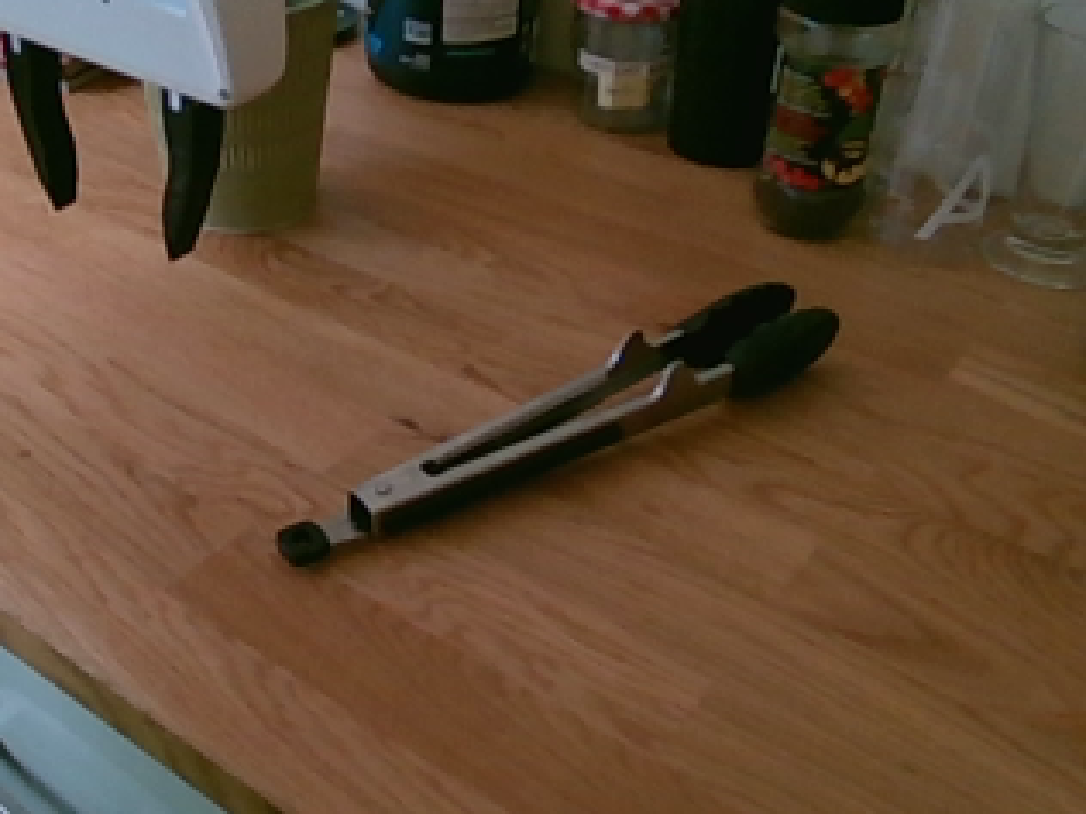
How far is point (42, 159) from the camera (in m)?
0.703
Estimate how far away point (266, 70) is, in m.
0.596
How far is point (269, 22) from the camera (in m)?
0.590
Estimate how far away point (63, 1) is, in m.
0.630
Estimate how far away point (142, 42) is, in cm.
60.9
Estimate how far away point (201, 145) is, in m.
0.643
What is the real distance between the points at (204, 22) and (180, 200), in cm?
10.4
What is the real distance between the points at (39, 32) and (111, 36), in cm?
5.2
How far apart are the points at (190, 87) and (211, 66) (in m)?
0.022
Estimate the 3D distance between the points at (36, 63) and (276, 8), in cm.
15.0
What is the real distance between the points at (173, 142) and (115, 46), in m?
0.051
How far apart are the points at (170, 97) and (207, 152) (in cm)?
3.8
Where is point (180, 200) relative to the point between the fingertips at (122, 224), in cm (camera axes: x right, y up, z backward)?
3.7, 0.8, 5.1
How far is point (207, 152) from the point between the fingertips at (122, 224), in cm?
7.9
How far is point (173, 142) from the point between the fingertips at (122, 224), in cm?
8.4
